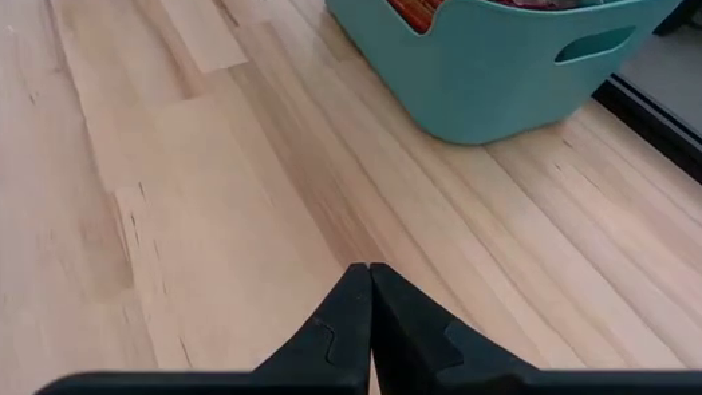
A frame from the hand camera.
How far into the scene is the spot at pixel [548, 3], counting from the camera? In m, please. Around 0.319 metres.
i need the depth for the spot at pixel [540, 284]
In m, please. Around 0.265 metres.
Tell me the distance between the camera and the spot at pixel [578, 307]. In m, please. Around 0.259 metres.
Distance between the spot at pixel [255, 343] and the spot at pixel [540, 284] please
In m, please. Around 0.171 metres.
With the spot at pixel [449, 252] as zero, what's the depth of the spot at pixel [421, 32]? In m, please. Around 0.075 metres.
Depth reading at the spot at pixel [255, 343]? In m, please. Around 0.223 metres.
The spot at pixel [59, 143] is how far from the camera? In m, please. Around 0.288 metres.
